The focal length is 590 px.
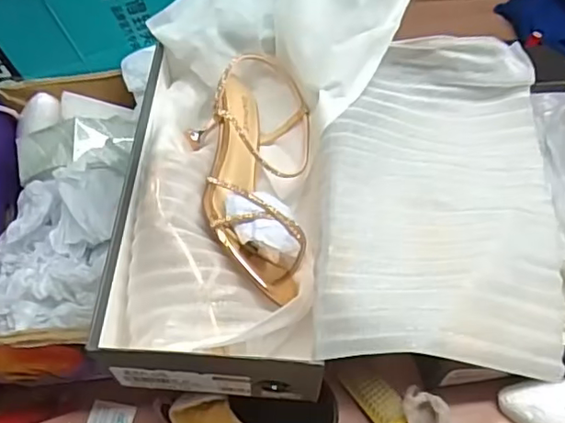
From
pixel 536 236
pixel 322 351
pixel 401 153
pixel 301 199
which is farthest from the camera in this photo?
pixel 301 199

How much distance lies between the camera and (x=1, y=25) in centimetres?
59.6

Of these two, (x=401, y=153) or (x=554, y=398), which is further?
(x=554, y=398)

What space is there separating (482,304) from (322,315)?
10.2cm

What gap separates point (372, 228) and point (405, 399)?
220 millimetres

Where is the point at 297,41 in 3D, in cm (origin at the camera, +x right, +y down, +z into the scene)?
(1.2, -13.7, 47.9)

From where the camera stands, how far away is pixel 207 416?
55.9 cm

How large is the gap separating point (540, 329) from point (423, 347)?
0.290ft

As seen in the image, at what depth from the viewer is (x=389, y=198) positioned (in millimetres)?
429

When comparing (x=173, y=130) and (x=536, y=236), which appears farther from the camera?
(x=173, y=130)

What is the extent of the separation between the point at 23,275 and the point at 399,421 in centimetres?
36.7

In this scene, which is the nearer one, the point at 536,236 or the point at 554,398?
the point at 536,236

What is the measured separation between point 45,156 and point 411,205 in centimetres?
37.8

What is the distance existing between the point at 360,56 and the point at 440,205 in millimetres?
137

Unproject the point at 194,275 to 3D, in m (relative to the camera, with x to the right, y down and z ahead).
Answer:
(-0.065, 0.048, 0.431)

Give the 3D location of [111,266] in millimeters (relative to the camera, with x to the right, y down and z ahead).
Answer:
(-124, 40, 418)

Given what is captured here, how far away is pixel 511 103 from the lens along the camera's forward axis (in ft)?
1.598

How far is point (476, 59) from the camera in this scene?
1.612 ft

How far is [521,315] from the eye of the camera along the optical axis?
1.270 ft

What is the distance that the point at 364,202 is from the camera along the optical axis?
0.428m

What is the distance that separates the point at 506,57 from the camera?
48.8cm

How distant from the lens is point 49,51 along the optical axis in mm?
631

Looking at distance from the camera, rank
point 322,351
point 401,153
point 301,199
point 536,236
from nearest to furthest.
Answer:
point 322,351 < point 536,236 < point 401,153 < point 301,199
